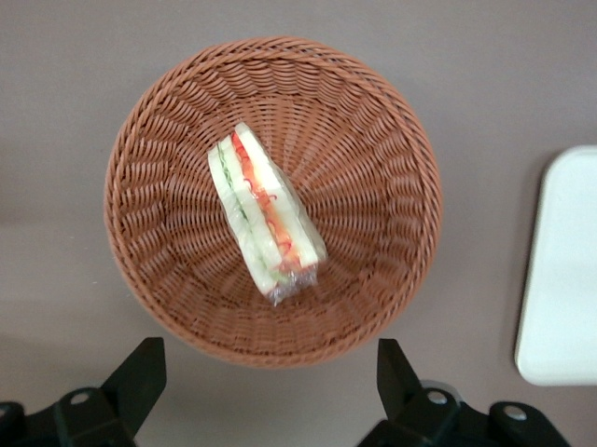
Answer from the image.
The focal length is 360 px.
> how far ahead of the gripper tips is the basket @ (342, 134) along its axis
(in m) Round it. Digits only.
0.19
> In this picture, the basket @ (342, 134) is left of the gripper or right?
right
